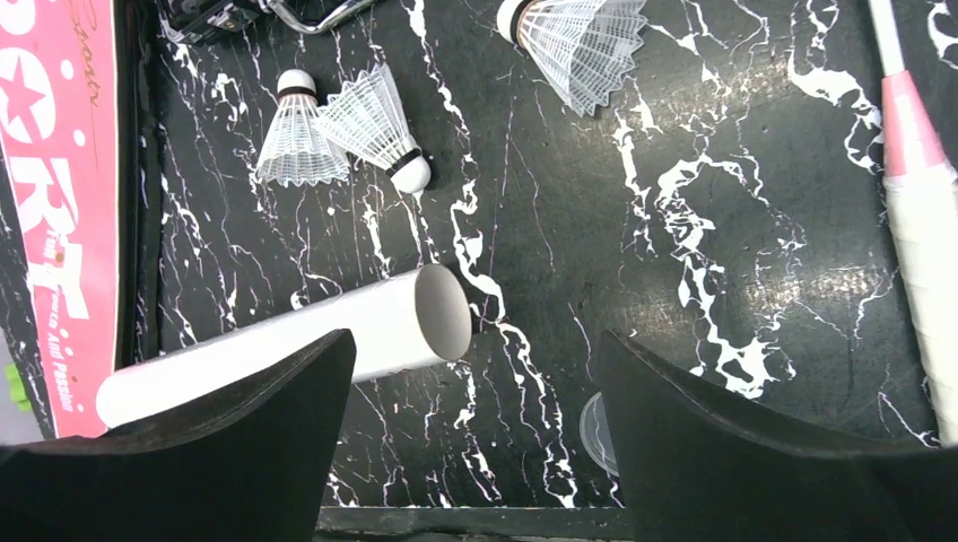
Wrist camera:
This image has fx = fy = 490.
Q1. Pushing it away from the image centre, which direction does the white feathered shuttlecock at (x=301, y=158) go: right or left?
A1. left

Q2. To get the white feathered shuttlecock out of the picture by the longest sideways route, do I slide it left or right?
A2. right

